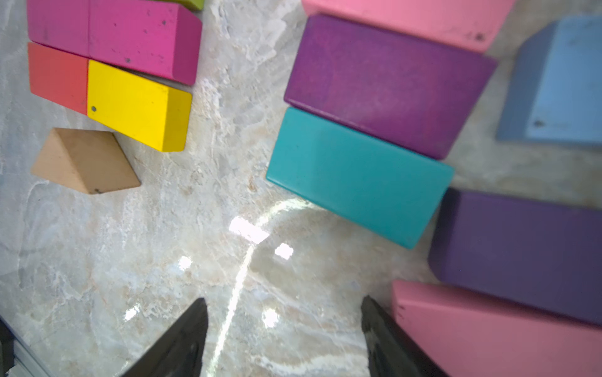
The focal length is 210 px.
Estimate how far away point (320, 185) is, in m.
0.083
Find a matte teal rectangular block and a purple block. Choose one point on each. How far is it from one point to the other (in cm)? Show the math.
Matte teal rectangular block: at (371, 181), depth ≈ 7.6 cm
Purple block: at (392, 84), depth ≈ 7.0 cm
Difference across the image ≈ 3.0 cm
Depth difference = 7.6 − 7.0 = 0.6 cm
Total distance = √(difference across the image² + depth difference²) = √(3.0² + 0.6²) = 3.1 cm
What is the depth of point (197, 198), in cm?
12.4
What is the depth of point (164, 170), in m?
0.129
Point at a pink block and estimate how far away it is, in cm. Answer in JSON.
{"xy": [481, 335], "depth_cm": 7.1}
